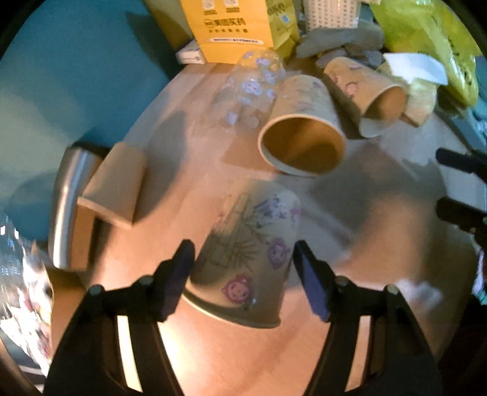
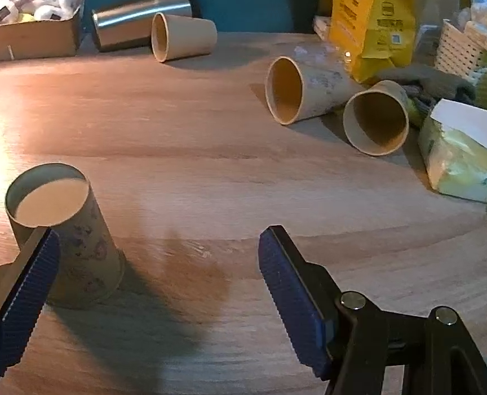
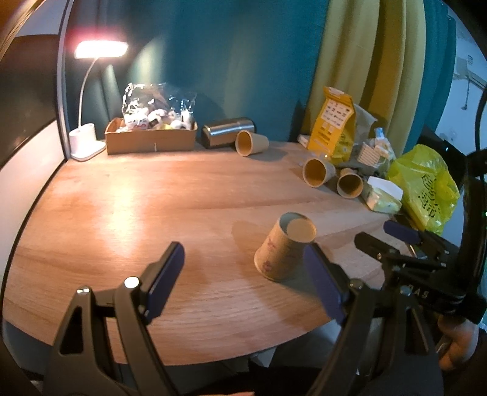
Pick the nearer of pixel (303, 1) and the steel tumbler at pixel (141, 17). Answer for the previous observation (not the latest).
The steel tumbler at pixel (141, 17).
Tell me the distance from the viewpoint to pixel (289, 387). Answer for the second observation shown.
20.0 cm.
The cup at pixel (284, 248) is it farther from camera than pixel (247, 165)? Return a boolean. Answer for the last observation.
False
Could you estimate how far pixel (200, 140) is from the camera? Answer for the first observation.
21.3 cm.
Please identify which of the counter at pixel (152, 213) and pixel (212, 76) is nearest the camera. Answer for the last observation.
The counter at pixel (152, 213).
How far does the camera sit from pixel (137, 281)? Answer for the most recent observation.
7.0 cm.
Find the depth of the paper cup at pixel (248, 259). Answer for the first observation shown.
8.8 cm.
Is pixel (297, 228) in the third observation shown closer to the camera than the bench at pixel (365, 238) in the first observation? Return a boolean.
False
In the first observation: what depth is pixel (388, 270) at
12.1 cm.
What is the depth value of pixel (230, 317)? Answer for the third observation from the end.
7.3 cm.
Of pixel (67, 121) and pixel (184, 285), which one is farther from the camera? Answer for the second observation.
Pixel (67, 121).
